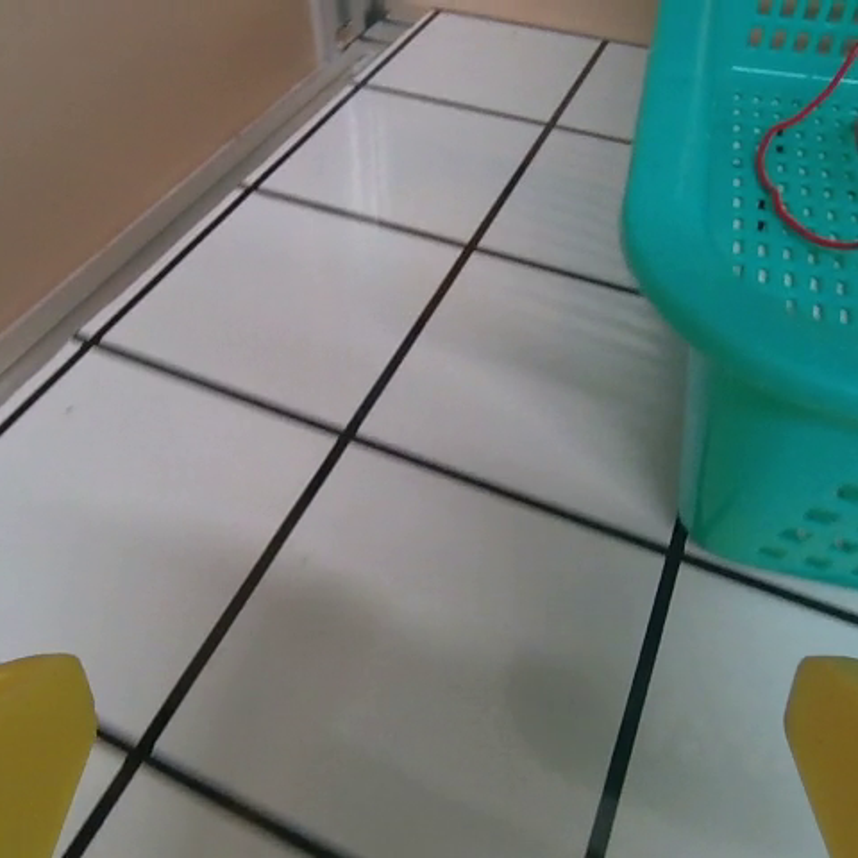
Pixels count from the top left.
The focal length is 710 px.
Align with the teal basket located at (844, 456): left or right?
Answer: Right
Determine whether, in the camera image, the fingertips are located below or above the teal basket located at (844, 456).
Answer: Below
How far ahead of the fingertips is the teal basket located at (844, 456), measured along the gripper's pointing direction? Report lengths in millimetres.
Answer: 39 millimetres
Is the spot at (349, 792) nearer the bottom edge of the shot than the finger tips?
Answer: Yes
